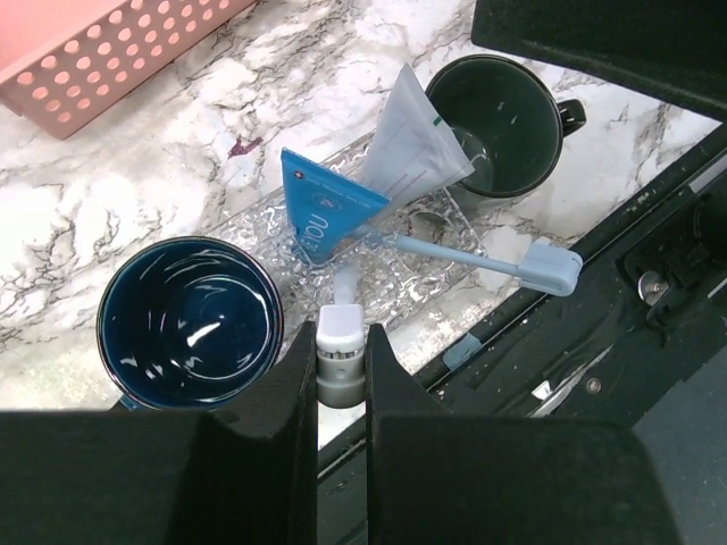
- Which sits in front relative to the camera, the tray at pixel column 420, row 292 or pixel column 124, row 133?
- the tray at pixel column 420, row 292
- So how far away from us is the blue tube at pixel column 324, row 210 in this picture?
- 0.199 m
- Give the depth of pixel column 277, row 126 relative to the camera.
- 0.332 m
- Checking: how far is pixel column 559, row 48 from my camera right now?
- 0.101 m
